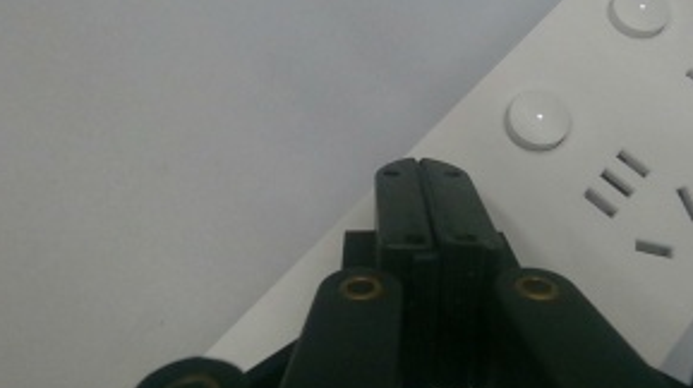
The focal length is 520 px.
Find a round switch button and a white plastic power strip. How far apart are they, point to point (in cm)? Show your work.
Round switch button: pixel (639, 5), depth ≈ 12.8 cm
White plastic power strip: pixel (631, 140), depth ≈ 11.7 cm
Gap in the image plane ≈ 3.5 cm
Depth gap = 12.8 - 11.7 = 1.1 cm
Distance = √(gap in the image plane² + depth gap²) = √(3.5² + 1.1²) = 3.7 cm
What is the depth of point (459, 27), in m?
0.166
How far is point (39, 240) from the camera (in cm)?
14.3
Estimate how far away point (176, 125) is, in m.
0.155
